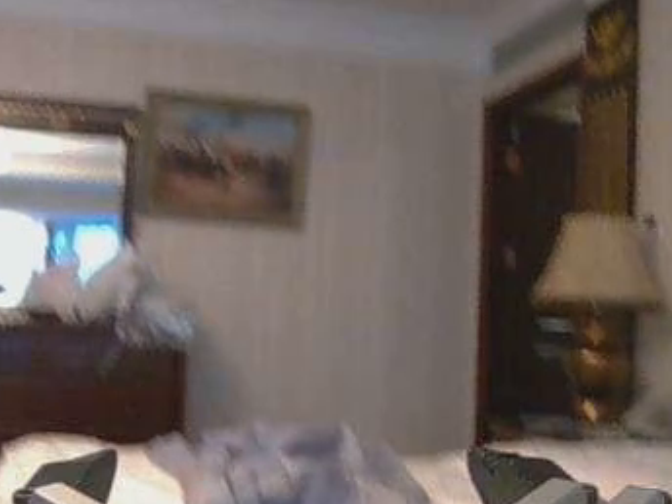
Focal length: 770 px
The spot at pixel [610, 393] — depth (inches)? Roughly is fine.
109 inches
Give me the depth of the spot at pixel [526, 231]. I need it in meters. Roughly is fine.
3.99 meters
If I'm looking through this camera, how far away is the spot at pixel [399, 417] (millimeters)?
3930 millimeters
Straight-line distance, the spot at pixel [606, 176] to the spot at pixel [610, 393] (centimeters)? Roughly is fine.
89 centimeters
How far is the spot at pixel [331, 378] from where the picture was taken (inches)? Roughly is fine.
151 inches
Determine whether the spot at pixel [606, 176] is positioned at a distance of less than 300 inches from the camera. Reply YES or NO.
YES
